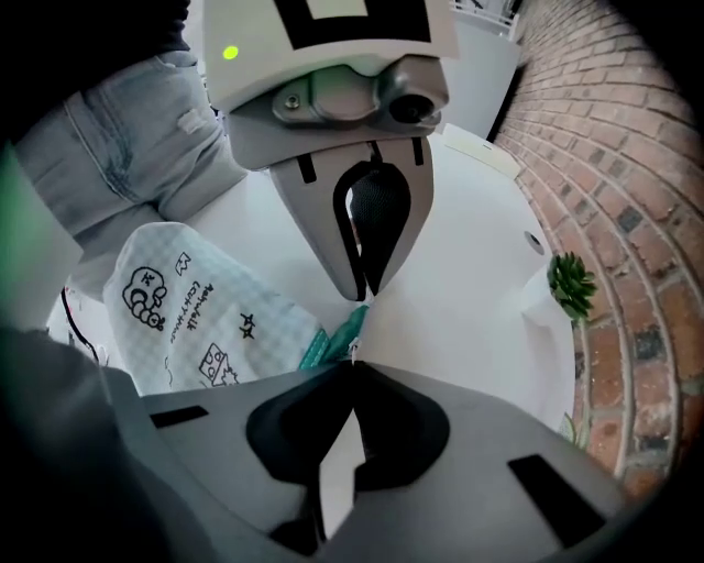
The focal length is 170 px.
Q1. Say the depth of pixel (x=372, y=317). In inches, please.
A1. 5.1in

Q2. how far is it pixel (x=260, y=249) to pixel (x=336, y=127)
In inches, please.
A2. 5.3in

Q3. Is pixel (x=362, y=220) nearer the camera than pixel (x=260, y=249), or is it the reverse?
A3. Pixel (x=362, y=220)

